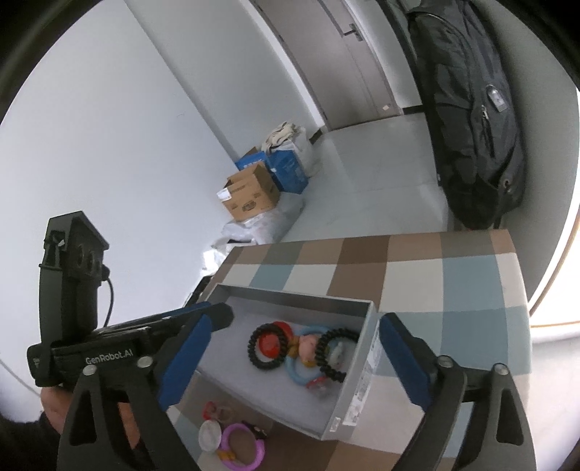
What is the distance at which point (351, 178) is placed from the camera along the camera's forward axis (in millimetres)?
1276

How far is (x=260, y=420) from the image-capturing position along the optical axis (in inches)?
6.52

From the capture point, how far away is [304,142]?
56.02 inches

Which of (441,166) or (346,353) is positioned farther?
(441,166)

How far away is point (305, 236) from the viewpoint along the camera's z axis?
1072 mm

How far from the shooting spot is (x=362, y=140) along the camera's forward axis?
5.493ft

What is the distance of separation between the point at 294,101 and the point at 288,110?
8.01 inches

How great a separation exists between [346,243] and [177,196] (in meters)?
1.020

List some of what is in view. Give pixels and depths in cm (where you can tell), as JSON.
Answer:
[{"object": "black bead bracelet", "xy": [268, 348]}, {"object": "black coil hair tie", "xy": [335, 351]}, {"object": "blue ring", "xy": [299, 373]}, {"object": "grey box", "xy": [366, 359], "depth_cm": 13.4}, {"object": "purple ring", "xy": [243, 447]}]

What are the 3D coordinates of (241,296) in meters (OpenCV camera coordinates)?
(-0.062, 0.051, 0.244)

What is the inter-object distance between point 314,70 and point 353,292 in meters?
2.426

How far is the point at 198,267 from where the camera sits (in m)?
1.111

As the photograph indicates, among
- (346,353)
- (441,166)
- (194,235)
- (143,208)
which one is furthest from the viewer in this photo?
(194,235)

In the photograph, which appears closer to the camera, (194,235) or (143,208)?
(143,208)

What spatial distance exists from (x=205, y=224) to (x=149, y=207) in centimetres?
33.7

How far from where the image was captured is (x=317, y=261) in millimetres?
292

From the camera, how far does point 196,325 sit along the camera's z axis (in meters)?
0.090

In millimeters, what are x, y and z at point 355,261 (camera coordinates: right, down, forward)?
(71, 11, 260)
